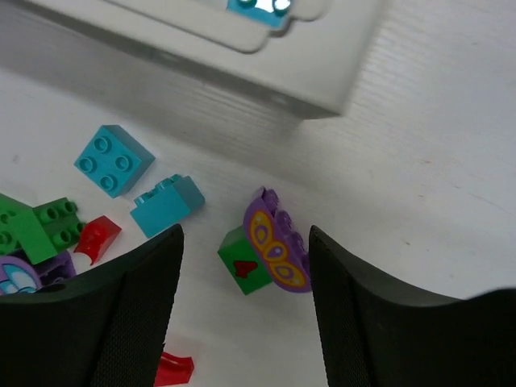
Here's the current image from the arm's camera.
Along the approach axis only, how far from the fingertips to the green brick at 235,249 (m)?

Approximately 0.009 m.

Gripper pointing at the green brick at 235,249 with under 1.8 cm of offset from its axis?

no

